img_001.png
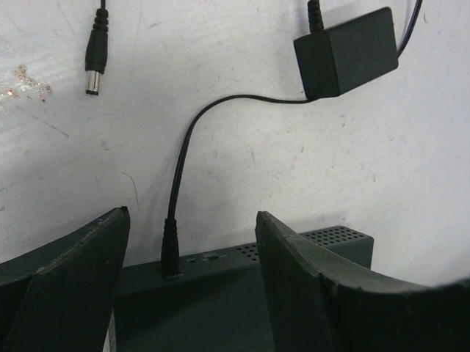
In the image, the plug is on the left.
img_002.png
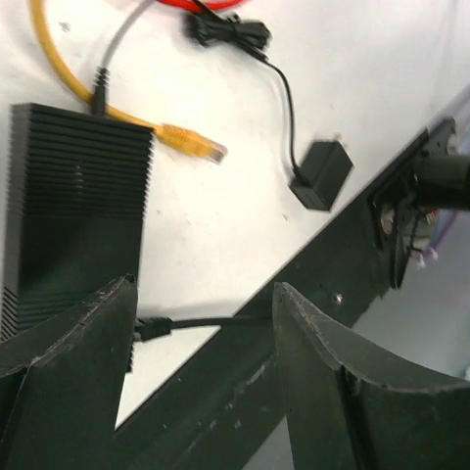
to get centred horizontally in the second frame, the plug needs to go left.
